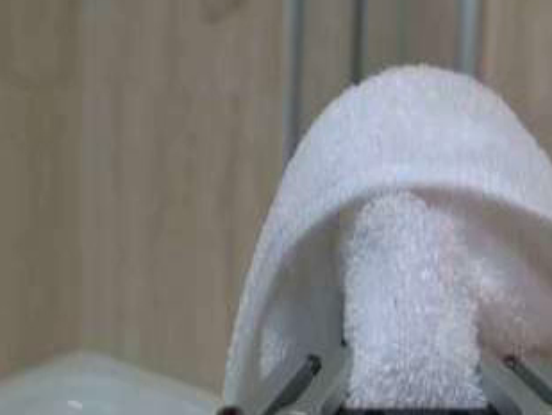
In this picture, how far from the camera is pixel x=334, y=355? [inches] 6.4 inches
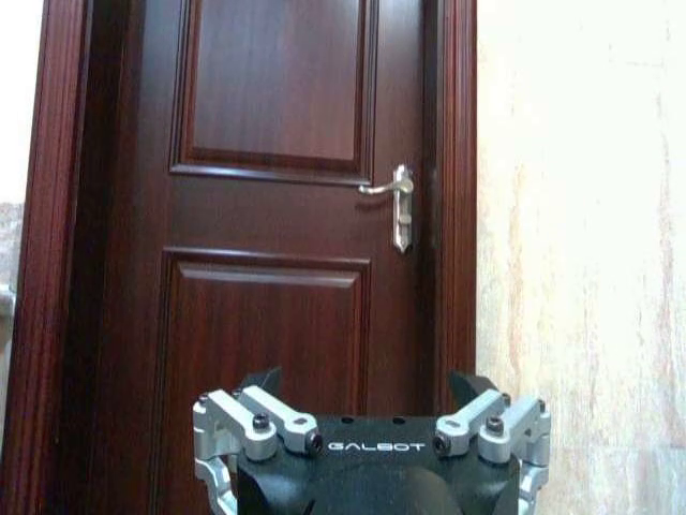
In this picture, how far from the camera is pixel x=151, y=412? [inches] 27.9 inches
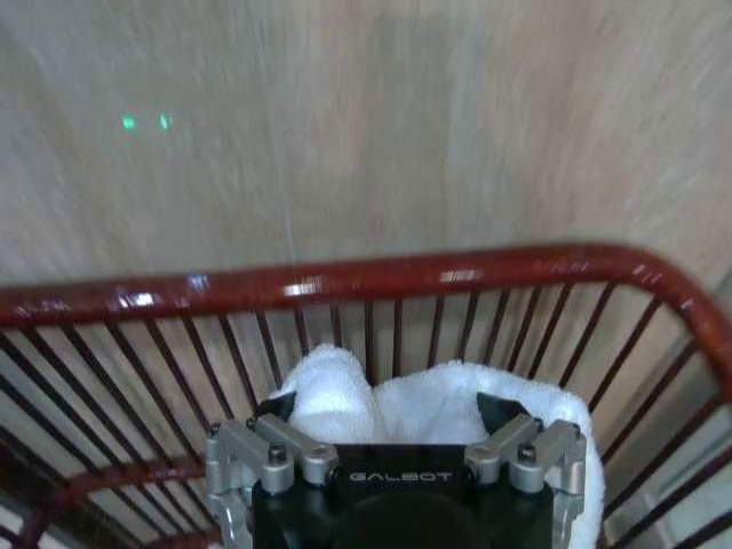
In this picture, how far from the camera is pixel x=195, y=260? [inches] 8.6 inches
